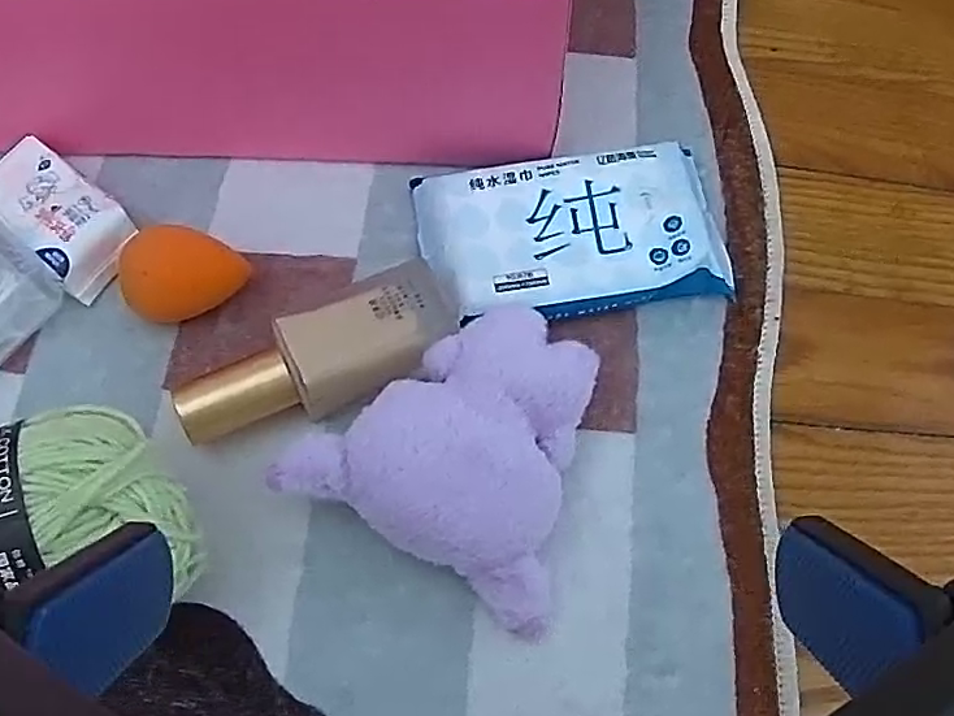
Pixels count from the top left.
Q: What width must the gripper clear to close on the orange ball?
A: 4.3 cm.
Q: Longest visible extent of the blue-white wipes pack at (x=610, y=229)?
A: 11.9 cm.
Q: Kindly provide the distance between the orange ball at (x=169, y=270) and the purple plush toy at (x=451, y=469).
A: 13.8 cm.
